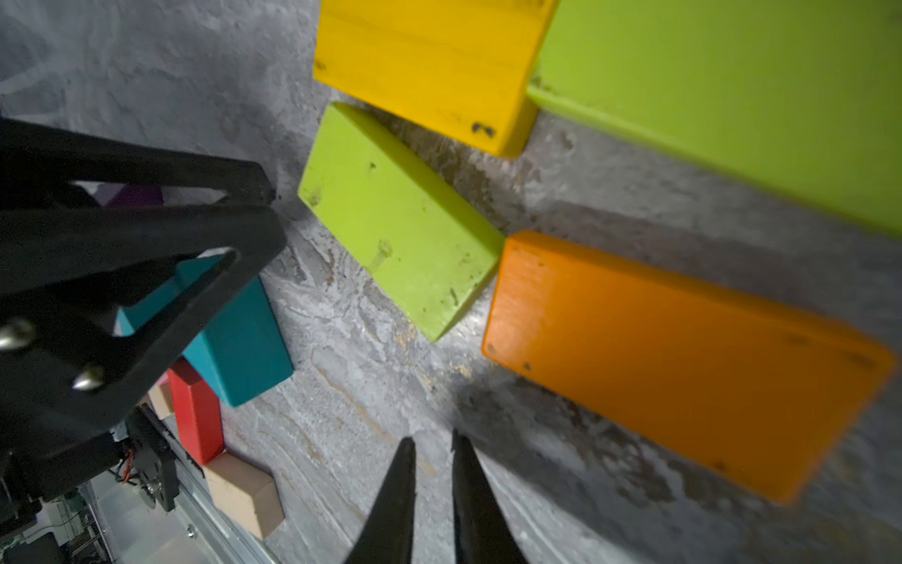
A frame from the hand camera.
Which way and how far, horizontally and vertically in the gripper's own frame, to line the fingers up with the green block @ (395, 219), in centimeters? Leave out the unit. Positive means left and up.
1, 6

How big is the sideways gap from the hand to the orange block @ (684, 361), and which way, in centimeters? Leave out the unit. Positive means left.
-4

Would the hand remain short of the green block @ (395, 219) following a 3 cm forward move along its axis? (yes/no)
No.

